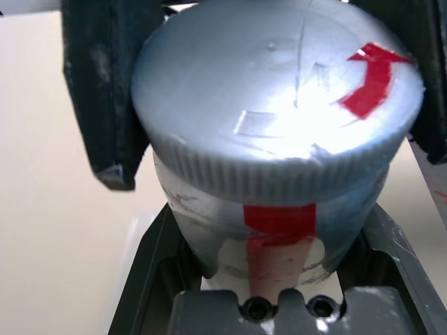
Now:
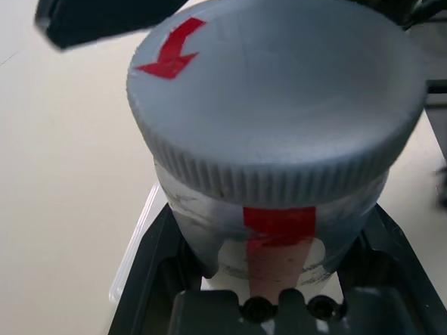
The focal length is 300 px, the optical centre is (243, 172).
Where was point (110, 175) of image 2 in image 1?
[78, 205]
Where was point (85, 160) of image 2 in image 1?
[52, 193]
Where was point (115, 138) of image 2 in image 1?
[80, 166]
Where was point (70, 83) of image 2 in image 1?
[31, 113]
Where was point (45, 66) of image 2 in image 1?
[2, 98]
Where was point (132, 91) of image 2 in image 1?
moved
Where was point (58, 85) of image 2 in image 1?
[18, 116]
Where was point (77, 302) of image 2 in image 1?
out of view
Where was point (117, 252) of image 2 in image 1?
[91, 284]
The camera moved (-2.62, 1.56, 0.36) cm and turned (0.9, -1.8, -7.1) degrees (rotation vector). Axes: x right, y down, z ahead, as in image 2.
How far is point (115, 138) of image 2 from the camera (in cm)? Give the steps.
Match in image 1: (80, 166)
Lens distortion: small
With the camera's turn undone = (80, 166) rotated by (-0.9, 1.8, 7.1) degrees = (94, 152)
Disparity in x = 94 - 115 = -21 px
Pixels from centre = 94 - 243 = -149 px
Depth = (focal length * move right - pixels from centre * move ahead) / disparity = (300 * (-2.62) - (-149) * 0.36) / (-21) = (-786 - (-53.64)) / (-21) = -732.36 / (-21) = 34.9 cm
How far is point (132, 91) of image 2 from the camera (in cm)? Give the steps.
Match in image 1: it moved, so can't triangulate
Estimated depth ~ 5.7 cm
